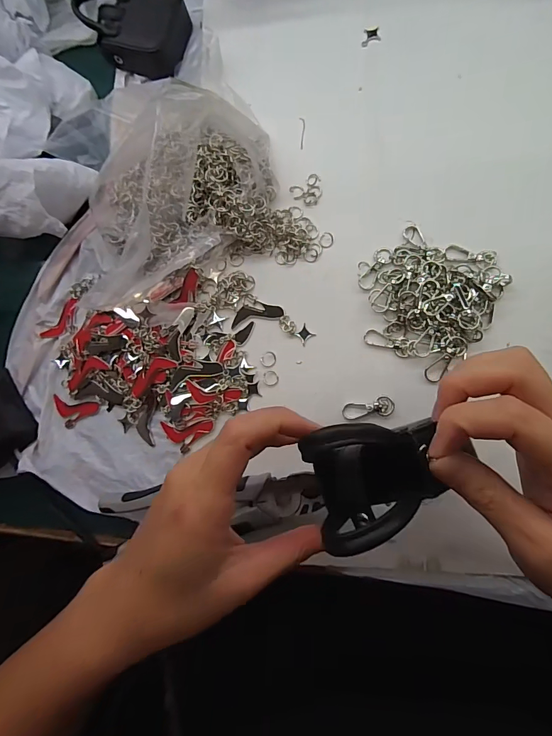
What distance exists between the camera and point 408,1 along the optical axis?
0.315 meters

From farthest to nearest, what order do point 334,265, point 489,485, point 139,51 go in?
1. point 139,51
2. point 334,265
3. point 489,485

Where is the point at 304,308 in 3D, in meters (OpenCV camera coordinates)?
(0.025, -0.051, 0.310)

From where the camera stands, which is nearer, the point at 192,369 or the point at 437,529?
the point at 437,529

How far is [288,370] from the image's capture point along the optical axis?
31.0cm

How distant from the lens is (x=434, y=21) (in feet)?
1.015

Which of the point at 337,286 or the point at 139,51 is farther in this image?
the point at 139,51

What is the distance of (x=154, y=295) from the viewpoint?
339mm

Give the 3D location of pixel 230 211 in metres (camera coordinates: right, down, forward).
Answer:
(-0.036, -0.129, 0.301)

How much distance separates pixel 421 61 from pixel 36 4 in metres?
0.410

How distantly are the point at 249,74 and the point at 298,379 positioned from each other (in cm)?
30.2

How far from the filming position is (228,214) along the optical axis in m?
0.305

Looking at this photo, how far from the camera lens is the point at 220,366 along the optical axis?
31.7cm

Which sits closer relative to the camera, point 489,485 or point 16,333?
point 489,485

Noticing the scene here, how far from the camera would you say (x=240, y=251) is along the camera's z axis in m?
0.328

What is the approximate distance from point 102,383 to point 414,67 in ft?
1.310

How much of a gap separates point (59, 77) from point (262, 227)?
0.841ft

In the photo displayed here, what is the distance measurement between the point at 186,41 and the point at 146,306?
0.280m

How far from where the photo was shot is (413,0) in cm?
31.4

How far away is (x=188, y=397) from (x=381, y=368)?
161 mm

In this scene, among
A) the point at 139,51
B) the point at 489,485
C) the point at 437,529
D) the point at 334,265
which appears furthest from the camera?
the point at 139,51

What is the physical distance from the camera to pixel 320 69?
0.331 metres

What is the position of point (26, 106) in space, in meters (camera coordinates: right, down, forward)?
(-0.227, -0.240, 0.344)
